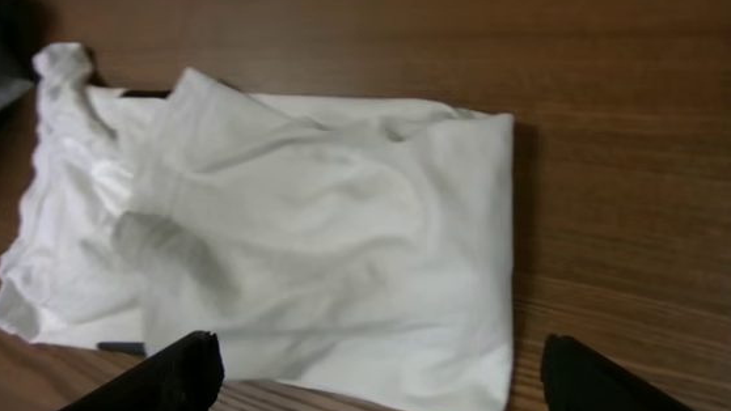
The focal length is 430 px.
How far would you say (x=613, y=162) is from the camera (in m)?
0.217

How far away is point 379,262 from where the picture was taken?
22.3 centimetres

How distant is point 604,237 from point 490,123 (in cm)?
8.4

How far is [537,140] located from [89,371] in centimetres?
39.3

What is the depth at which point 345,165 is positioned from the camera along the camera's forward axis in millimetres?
250

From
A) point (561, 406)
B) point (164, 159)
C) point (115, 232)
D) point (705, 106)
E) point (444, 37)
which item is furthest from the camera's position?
point (164, 159)

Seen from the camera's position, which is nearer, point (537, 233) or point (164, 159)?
point (537, 233)

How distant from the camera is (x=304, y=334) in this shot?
0.240 m

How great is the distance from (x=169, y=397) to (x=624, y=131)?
232 millimetres

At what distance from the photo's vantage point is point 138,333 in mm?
329

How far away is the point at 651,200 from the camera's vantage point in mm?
209

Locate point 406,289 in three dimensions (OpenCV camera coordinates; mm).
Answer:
(21, 43, 217)

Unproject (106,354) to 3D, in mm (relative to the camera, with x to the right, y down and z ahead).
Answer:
(-213, 122, 357)

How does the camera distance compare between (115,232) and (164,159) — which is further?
(164,159)

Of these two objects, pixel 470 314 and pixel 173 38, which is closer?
pixel 470 314

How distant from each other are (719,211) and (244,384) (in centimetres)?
30.1

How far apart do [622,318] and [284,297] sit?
6.99 inches

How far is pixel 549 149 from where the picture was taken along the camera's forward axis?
230 mm

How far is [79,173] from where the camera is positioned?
369mm

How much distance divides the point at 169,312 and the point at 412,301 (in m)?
0.150

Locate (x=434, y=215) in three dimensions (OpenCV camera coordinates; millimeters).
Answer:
(34, 5, 210)

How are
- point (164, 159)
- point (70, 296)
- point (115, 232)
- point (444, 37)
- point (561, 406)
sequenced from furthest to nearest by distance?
1. point (70, 296)
2. point (164, 159)
3. point (115, 232)
4. point (444, 37)
5. point (561, 406)

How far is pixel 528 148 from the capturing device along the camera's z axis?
23.4cm
